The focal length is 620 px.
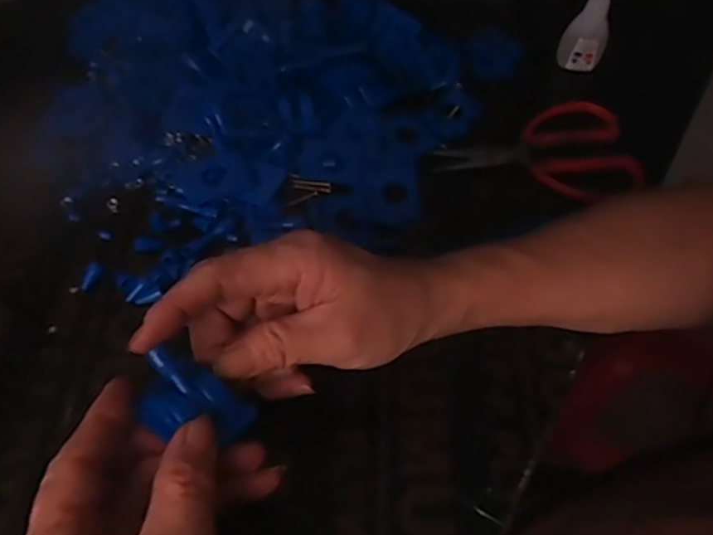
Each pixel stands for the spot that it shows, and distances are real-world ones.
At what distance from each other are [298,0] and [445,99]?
5.26 inches

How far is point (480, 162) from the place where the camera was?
43.5 cm

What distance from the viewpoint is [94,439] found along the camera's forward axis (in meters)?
0.243

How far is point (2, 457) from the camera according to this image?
319mm

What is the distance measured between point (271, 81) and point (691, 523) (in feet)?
1.193

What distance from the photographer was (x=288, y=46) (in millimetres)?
459

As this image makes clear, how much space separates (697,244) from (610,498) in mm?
147

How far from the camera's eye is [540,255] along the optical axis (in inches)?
12.84

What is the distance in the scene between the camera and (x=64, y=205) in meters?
0.403

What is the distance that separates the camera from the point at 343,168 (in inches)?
16.53

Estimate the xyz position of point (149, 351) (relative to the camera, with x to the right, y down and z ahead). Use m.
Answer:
(-0.084, 0.034, 0.260)

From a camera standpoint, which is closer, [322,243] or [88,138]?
[322,243]

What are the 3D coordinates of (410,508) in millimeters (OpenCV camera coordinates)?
(27, 119, 310)

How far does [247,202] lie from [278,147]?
0.150 ft

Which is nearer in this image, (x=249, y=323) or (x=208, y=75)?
(x=249, y=323)

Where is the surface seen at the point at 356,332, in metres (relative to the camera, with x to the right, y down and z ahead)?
(0.000, 0.029, 0.278)

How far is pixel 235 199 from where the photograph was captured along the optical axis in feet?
1.325

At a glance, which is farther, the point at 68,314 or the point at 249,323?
the point at 68,314

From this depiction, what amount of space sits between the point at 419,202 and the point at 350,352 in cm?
16.3

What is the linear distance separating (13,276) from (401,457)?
0.810 ft

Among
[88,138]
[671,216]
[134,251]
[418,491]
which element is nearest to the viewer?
[418,491]

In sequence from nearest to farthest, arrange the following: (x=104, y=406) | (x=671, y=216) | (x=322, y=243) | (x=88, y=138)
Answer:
(x=104, y=406)
(x=322, y=243)
(x=671, y=216)
(x=88, y=138)

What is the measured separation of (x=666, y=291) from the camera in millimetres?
330
